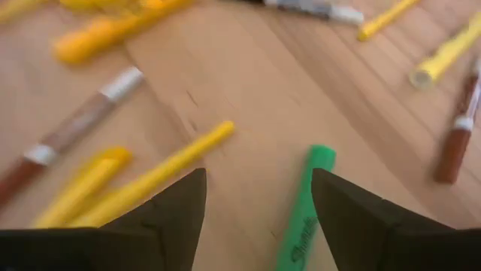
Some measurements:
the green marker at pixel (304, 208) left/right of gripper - right
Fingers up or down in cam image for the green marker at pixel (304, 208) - down
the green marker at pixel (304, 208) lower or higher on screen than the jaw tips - lower
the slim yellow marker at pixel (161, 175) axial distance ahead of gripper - 4.4 cm
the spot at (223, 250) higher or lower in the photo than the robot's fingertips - lower
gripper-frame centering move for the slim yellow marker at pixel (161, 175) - 6.0 cm to the left, 2.3 cm down
